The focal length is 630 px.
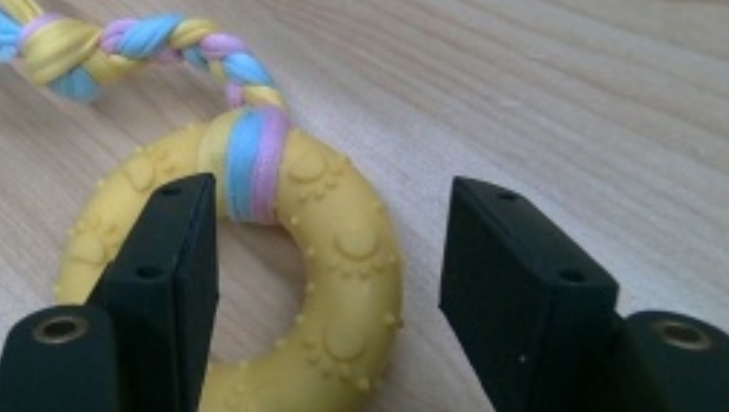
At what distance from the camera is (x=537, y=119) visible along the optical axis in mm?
155

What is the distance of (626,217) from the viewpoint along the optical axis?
147 millimetres

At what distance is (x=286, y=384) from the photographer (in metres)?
0.111

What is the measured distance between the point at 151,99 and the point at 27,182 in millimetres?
37

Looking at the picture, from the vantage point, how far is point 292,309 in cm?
13.4

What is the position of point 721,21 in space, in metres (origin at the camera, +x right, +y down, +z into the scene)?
(0.087, -0.046, 0.167)

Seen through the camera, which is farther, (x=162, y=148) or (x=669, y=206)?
(x=669, y=206)

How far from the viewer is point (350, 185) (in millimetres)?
123

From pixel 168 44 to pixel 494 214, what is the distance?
0.086 metres

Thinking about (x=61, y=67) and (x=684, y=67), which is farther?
(x=684, y=67)

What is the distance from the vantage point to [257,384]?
0.111 metres

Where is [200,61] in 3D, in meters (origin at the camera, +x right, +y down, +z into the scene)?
(-0.038, -0.034, 0.142)

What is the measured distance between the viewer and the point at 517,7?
0.166 metres

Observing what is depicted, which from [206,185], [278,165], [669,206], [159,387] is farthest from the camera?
[669,206]

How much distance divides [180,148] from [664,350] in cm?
9.1

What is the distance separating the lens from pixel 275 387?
0.362 feet

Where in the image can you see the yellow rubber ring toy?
[249, 306]

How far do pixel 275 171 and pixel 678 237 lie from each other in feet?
0.292
